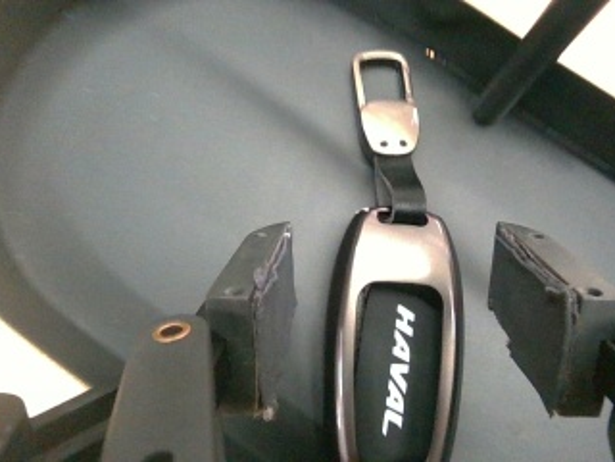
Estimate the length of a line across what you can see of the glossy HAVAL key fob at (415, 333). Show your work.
True size: about 3.6 cm
Edge pixels: (337, 333), (462, 333)
Apparent size = 462 - 337 = 125 px
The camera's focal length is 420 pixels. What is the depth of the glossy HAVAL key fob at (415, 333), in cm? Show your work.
Depth = focal length * true size / apparent size = 420 * 3.6 / 125 = 12.1 cm
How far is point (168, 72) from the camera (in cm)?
15.1
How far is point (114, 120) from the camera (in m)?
0.145
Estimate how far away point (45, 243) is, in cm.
13.4
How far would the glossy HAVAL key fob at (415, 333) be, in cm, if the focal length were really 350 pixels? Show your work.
Depth = focal length * true size / apparent size = 350 * 3.6 / 125 = 10.1 cm
